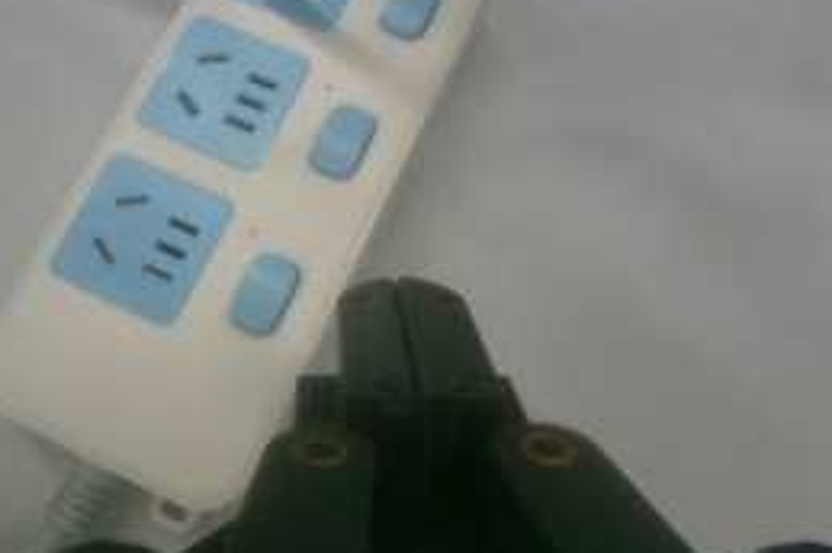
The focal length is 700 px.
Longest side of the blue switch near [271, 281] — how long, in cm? About 1.9 cm.
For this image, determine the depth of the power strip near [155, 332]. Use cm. About 16.0 cm.
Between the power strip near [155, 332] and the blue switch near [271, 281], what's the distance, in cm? About 2.9 cm.
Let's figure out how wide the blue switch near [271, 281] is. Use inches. About 0.5 in.
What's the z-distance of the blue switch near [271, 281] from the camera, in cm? About 16.2 cm.
